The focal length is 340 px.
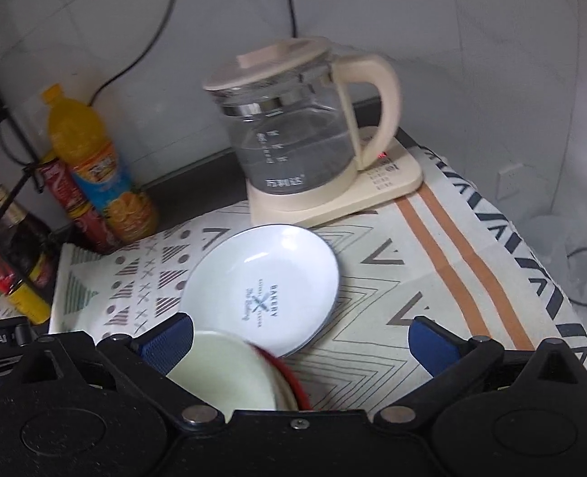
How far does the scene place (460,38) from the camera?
0.466 meters

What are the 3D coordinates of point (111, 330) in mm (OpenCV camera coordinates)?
(-244, 122, 392)

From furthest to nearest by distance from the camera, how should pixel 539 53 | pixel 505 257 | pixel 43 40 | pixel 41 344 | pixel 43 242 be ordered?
pixel 539 53, pixel 43 242, pixel 43 40, pixel 505 257, pixel 41 344

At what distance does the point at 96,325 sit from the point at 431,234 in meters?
0.453

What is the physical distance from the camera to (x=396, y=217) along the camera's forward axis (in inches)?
15.14

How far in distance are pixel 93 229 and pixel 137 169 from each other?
126 mm

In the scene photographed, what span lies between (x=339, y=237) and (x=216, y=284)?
150 mm

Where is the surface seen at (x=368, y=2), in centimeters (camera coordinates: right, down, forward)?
(11.3, -35.8, 41.1)

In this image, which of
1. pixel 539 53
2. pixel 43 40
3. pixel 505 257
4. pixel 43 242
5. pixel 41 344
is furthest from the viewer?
pixel 539 53

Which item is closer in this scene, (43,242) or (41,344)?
(41,344)

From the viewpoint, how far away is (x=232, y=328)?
1.119ft

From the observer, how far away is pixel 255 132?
33.4 cm

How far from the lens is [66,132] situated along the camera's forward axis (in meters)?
0.367

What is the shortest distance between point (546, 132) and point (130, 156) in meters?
0.930

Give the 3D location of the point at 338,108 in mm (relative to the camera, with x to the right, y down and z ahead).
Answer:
(48, -140, 342)

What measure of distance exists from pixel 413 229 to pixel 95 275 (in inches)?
18.67

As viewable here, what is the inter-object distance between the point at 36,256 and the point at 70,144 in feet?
0.586

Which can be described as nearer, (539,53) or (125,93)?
(125,93)

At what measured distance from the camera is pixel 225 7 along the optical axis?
0.385 metres

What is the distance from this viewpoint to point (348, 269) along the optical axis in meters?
0.351

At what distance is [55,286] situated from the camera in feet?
1.361

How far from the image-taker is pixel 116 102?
438 mm

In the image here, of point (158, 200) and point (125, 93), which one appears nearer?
point (125, 93)
